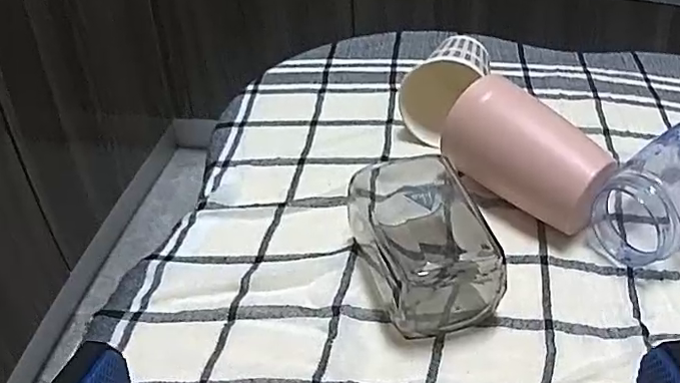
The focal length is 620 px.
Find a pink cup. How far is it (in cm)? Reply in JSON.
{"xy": [504, 136], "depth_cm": 39.6}
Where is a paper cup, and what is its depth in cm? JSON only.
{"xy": [460, 59], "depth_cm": 45.1}
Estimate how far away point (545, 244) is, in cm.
39.7
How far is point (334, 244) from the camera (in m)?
0.396
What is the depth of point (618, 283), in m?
0.366
